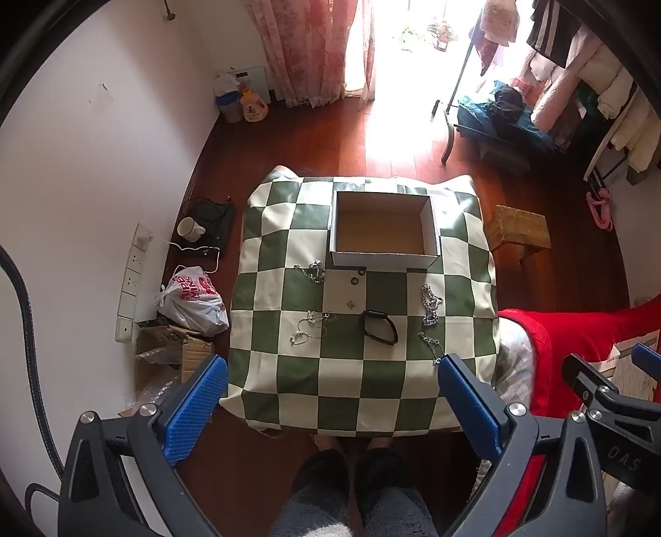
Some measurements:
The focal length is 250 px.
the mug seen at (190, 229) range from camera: 37.2 in
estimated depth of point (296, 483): 20.5 in
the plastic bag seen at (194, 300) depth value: 31.8 in
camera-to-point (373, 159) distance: 43.7 in
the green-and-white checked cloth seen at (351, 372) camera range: 16.4 in
